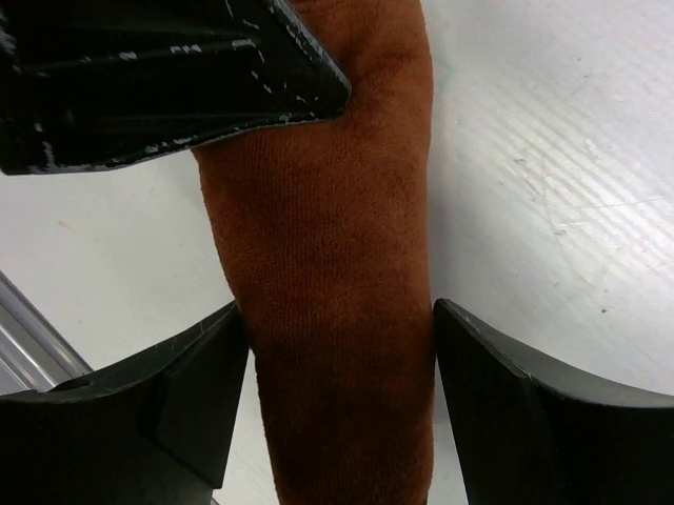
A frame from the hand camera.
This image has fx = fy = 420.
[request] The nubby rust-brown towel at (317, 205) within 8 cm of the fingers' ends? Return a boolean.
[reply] true
